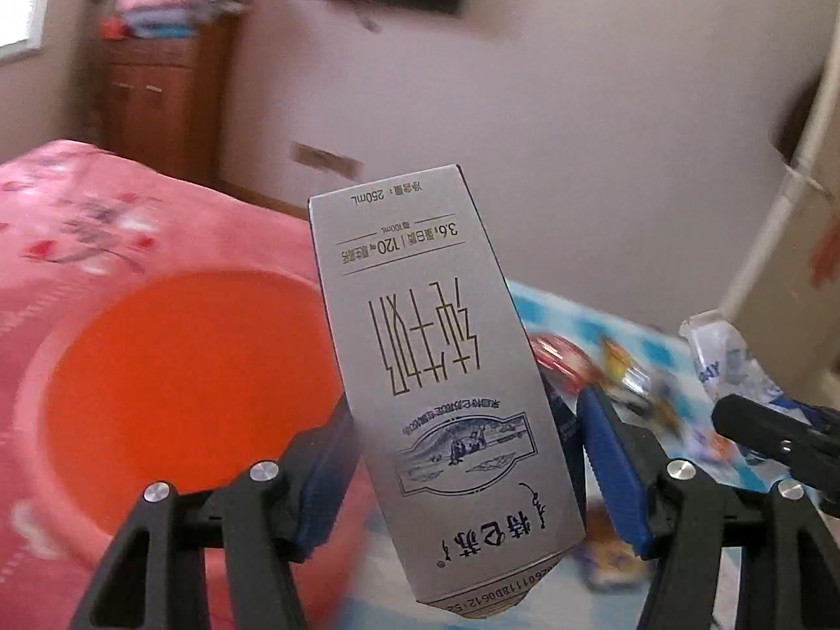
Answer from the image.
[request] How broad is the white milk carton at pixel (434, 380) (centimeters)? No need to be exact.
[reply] Approx. 5 centimeters
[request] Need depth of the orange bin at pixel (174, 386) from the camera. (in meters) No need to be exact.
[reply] Approx. 0.22 meters
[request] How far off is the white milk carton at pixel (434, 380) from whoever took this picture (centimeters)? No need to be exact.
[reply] Approx. 10 centimeters
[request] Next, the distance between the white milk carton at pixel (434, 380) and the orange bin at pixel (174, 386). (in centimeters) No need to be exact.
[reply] Approx. 24 centimeters
